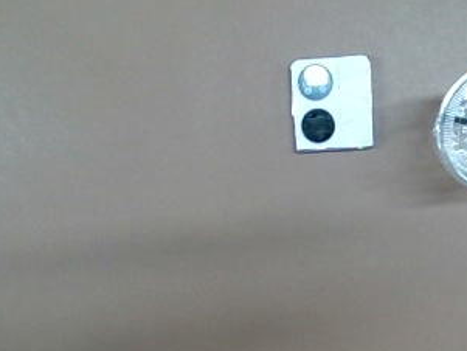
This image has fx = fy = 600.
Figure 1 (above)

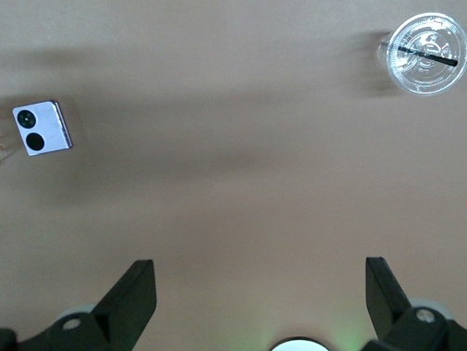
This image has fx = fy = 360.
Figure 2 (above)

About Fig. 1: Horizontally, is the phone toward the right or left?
right

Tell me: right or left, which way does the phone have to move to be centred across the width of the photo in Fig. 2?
right

